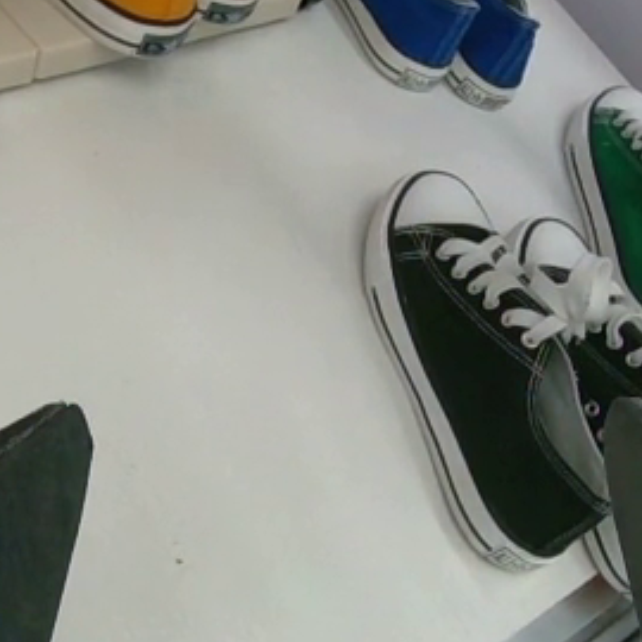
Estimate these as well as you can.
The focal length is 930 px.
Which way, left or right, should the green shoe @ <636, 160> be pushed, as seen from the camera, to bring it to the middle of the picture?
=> left
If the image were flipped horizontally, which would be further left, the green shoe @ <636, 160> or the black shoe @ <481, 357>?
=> the green shoe
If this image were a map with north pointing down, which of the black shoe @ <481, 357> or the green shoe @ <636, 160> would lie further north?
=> the black shoe
